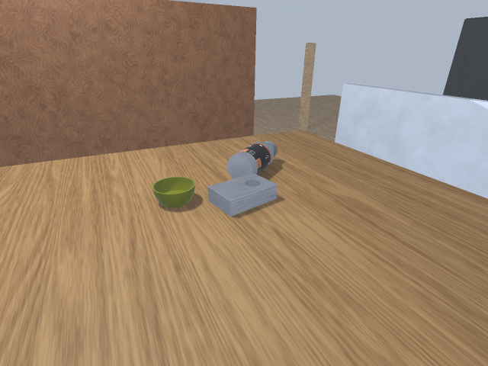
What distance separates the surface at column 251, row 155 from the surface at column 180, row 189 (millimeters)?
111

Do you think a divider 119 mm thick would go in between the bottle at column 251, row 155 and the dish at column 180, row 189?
no

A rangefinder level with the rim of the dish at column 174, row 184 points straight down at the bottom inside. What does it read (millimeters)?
17

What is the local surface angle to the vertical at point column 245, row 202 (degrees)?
0

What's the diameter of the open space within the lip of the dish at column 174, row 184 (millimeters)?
50

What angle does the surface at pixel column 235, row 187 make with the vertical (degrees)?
90

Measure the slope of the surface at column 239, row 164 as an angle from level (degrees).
90

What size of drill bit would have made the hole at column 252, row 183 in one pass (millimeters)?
21

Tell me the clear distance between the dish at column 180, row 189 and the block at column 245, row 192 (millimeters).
16

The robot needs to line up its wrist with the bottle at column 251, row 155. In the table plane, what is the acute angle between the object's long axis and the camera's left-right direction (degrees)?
62

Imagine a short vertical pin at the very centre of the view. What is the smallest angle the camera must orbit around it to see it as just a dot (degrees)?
65

